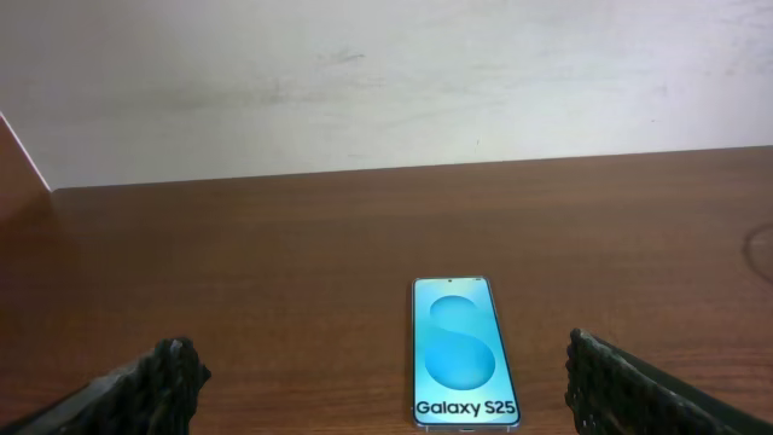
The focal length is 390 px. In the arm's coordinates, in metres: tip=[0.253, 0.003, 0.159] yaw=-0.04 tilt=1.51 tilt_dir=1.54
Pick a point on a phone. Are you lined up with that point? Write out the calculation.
Phone: at (465, 402)
Going straight down, the gripper lands: below the image
Gap right in the image ≈ 0.043 m
Gap up in the image ≈ 0.099 m
Image right, in the arm's axes = (cos(yaw), sin(yaw)) = (cos(-0.04), sin(-0.04)) = (0.999, -0.040)
Image up, in the arm's axes = (-sin(yaw), cos(yaw)) = (0.040, 0.999)
Move = gap right × image right + gap up × image up = 0.043 × (0.999, -0.040) + 0.099 × (0.040, 0.999) = (0.047, 0.097) m
New position = tip + move = (0.253, 0.003) + (0.047, 0.097) = (0.300, 0.100) m
Length of the move = √(0.047² + 0.097²) = 0.108 m
Lined up (within 0.02 m)? 0.108 ≥ 0.02, so no
